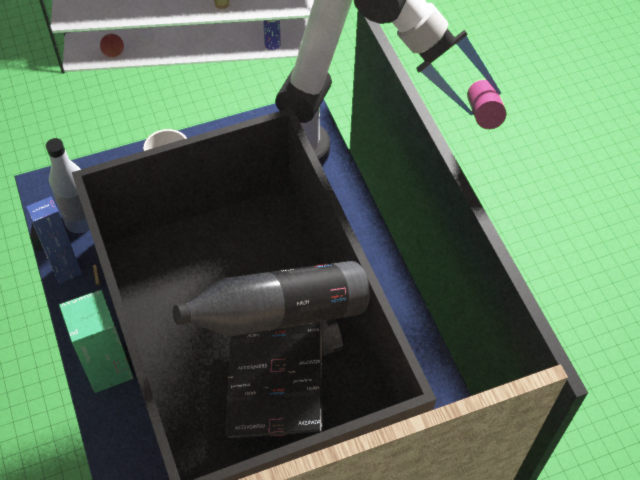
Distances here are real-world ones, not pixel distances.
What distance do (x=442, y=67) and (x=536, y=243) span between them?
2.321ft

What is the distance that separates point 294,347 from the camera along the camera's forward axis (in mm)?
1608

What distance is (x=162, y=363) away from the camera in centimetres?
169.5

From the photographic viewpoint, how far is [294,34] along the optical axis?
125.63 inches

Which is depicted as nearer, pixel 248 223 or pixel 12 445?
pixel 248 223

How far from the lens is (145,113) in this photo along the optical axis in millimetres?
3016

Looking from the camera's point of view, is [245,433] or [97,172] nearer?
[245,433]

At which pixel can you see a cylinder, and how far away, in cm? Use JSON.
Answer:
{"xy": [486, 105], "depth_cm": 158.4}

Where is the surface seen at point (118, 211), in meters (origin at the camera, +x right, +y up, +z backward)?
(-0.365, 0.052, -1.761)

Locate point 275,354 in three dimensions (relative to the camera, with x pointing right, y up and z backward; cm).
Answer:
(-7.4, -18.9, -160.8)

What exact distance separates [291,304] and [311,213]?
355mm

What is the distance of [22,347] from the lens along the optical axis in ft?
8.455

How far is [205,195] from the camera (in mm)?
1822

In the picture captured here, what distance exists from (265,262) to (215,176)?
18.4cm

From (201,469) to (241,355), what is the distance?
0.196 metres

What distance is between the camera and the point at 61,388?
2.515 metres

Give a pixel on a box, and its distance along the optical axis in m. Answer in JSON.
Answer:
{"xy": [54, 239], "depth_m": 1.674}

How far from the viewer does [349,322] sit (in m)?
1.742

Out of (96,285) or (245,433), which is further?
(96,285)
